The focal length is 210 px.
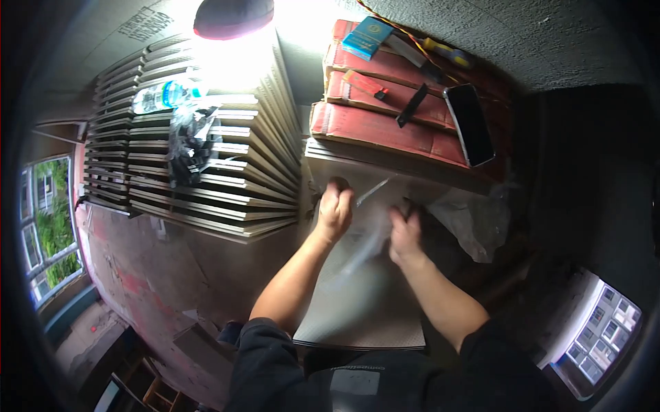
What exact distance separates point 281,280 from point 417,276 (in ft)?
0.843

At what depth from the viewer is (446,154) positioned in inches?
13.82

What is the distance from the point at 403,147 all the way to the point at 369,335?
0.499 metres

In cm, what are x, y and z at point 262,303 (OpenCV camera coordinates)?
(-14.8, 16.6, 32.9)

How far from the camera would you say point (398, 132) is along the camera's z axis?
1.102 ft

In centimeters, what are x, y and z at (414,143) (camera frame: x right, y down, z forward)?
(12.0, -11.7, 34.7)

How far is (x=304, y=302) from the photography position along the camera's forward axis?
1.181 ft

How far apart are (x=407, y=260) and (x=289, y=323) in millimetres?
254

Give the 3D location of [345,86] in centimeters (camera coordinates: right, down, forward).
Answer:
(-0.2, -21.1, 32.0)

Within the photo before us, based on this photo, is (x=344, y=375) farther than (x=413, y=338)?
No

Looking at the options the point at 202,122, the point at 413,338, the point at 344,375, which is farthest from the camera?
the point at 413,338

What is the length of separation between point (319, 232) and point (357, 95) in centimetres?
25.7

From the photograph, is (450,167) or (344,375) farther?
(450,167)

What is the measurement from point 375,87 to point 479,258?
1.783ft

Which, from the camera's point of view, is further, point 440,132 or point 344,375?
point 440,132

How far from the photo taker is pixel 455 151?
1.152ft

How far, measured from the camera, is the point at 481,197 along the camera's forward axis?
530 mm

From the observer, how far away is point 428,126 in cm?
34.2

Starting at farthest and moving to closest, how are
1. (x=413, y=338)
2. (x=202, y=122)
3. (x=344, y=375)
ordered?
(x=413, y=338)
(x=202, y=122)
(x=344, y=375)

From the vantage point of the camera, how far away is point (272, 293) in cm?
33.8

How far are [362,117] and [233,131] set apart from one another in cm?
23.7

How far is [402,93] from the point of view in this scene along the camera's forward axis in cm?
33.1

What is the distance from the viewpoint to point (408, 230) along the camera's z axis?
39.5cm
